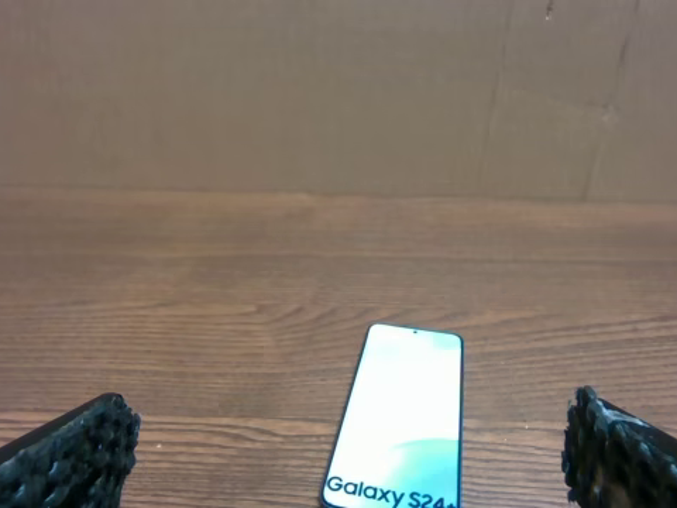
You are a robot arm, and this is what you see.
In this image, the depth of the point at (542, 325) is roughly 38.1 cm.
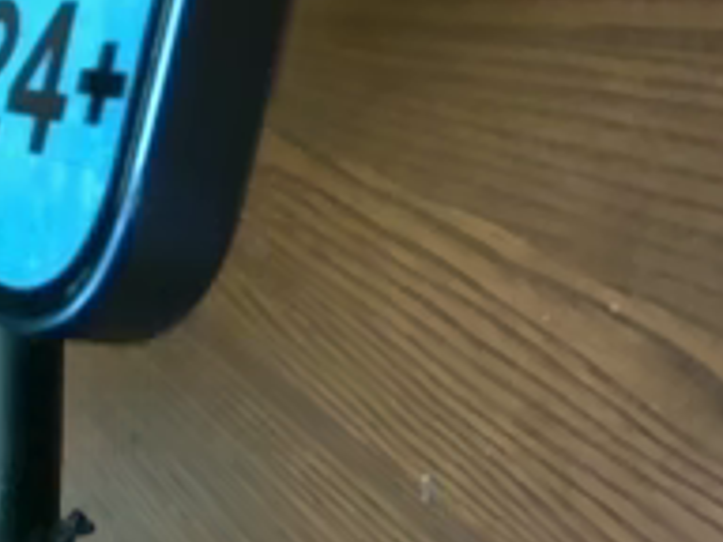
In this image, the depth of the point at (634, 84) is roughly 33.5 cm.
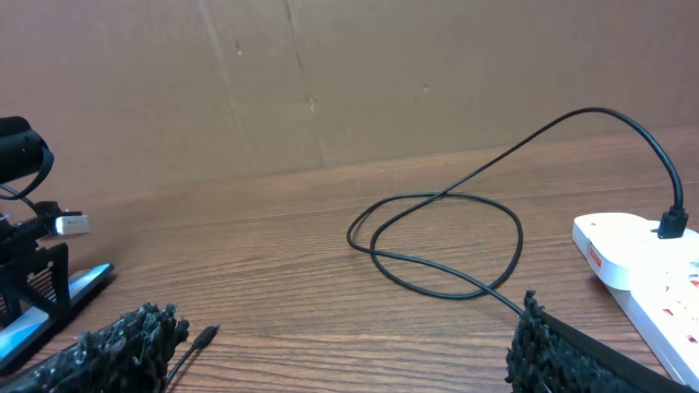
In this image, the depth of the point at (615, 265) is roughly 26.6 cm.
